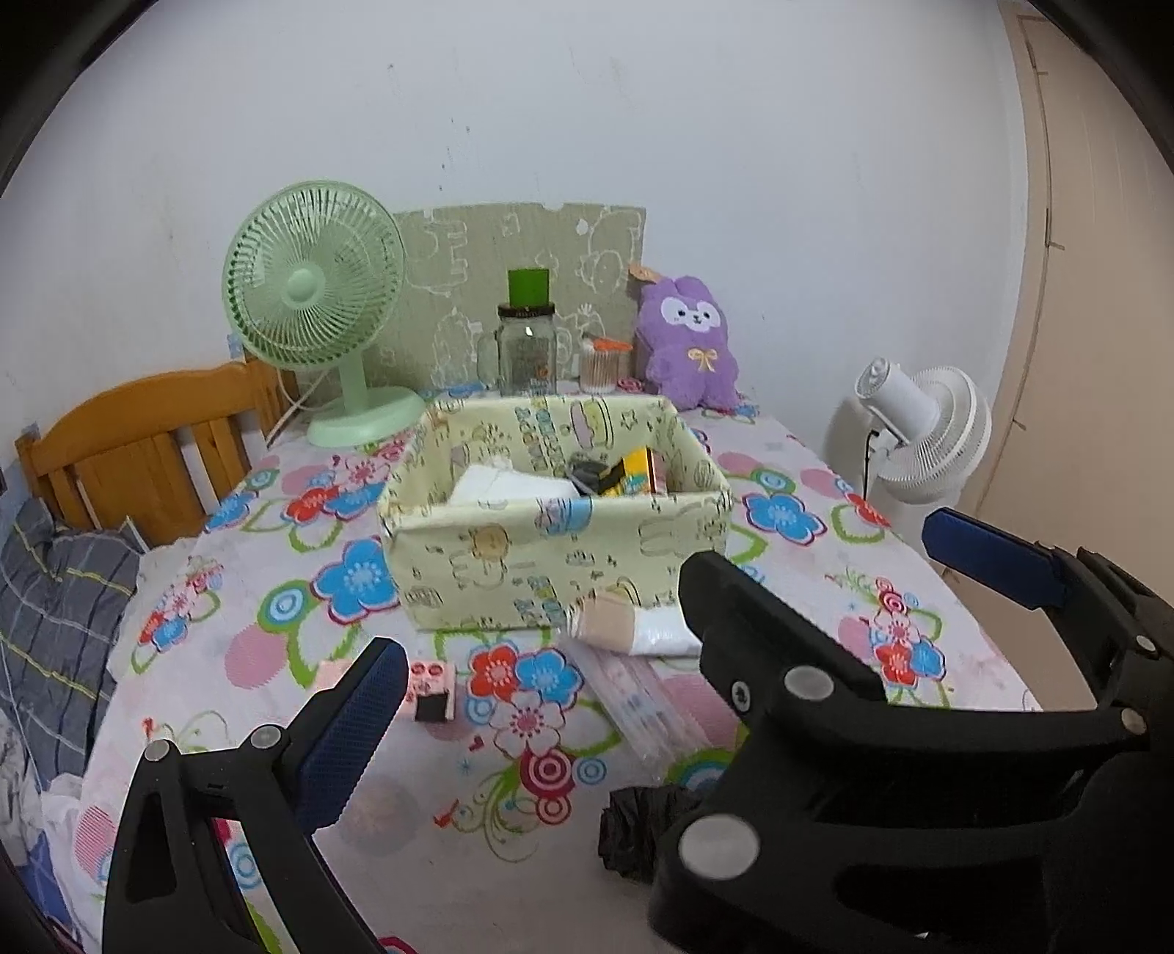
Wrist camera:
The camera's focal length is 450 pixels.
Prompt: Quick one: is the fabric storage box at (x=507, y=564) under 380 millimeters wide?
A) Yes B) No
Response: A

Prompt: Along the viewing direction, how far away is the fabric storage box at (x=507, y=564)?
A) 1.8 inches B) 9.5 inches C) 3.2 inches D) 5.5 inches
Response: B

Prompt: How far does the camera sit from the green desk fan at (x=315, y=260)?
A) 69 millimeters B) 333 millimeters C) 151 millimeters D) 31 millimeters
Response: B

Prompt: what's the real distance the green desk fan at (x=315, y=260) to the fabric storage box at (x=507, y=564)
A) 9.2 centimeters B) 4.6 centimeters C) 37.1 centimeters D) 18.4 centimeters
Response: C

